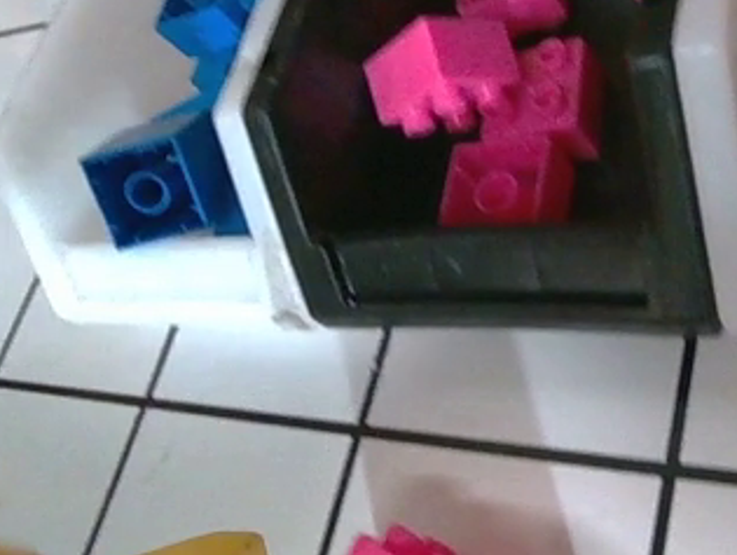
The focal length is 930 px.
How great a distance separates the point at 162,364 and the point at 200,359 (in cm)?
1.9

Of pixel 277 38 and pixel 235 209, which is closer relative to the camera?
pixel 277 38

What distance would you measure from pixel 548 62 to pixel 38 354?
247 mm

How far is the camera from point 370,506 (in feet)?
0.89

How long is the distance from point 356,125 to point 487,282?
0.227 feet

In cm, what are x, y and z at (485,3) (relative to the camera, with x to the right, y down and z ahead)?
(3.8, -8.8, 29.2)

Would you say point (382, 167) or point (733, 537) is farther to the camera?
point (382, 167)

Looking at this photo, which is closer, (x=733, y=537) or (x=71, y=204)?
(x=733, y=537)

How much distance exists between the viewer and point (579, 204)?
26.6cm

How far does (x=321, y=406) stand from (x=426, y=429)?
4.3cm

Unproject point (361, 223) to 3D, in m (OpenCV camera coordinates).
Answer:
(-0.001, -0.016, 0.273)

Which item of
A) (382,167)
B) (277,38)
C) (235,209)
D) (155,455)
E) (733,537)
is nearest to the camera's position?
(733,537)

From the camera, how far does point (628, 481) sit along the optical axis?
0.23 meters

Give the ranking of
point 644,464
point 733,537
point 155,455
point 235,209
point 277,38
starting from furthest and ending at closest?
point 155,455, point 235,209, point 277,38, point 644,464, point 733,537

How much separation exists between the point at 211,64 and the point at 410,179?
10.5 cm

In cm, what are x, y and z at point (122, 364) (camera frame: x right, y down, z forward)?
(-9.1, 3.2, 36.7)

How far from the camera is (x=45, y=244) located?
1.106 feet

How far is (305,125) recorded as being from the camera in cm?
25.7

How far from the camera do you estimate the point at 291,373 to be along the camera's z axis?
31.3cm

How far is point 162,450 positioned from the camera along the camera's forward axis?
334 millimetres

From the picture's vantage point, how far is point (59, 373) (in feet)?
1.27

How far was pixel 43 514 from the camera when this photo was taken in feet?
1.17

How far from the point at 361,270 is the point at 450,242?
0.03 metres
